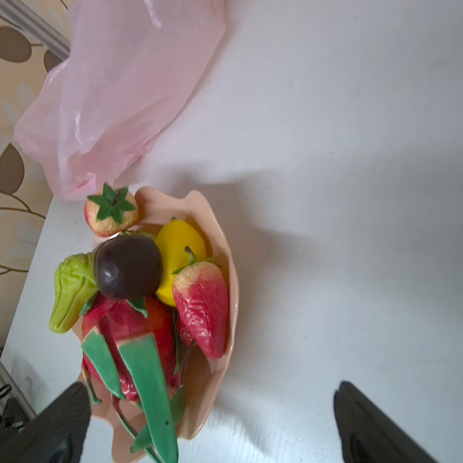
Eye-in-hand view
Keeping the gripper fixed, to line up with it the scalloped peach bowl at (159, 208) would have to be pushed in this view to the right.
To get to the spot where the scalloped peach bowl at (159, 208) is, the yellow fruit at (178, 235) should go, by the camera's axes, 2.9 centimetres left, 3.1 centimetres up and 5.5 centimetres forward.
